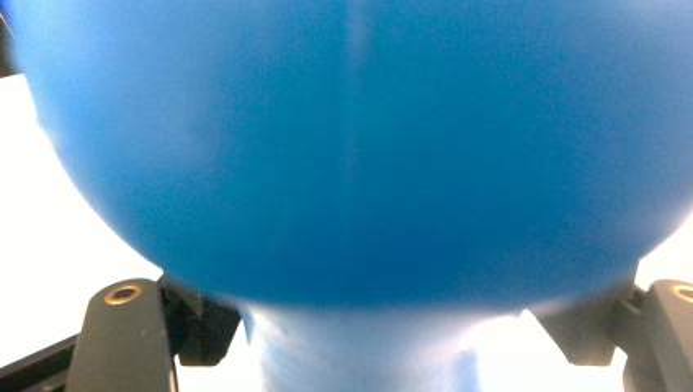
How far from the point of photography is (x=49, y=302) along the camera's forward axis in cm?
17.6

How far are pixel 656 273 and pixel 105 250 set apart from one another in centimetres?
29.5

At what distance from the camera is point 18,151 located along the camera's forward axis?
28.7 centimetres

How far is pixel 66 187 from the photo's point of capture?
24.8 centimetres

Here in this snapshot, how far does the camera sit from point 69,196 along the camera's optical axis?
9.42 inches

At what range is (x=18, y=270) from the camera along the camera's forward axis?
192mm

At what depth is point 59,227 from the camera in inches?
8.53

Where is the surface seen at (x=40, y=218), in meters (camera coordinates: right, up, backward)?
(-0.194, -0.014, -0.224)

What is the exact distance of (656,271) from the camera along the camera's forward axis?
0.586ft

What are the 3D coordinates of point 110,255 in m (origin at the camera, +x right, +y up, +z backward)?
(-0.133, -0.034, -0.199)

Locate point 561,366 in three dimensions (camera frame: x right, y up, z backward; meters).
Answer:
(0.089, -0.071, -0.145)

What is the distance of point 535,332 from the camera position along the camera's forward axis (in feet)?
0.512

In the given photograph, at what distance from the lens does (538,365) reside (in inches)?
5.76

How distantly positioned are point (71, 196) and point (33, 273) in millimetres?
67

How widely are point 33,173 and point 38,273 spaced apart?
4.44 inches

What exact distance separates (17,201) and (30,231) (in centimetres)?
3.9

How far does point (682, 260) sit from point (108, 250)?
312 millimetres
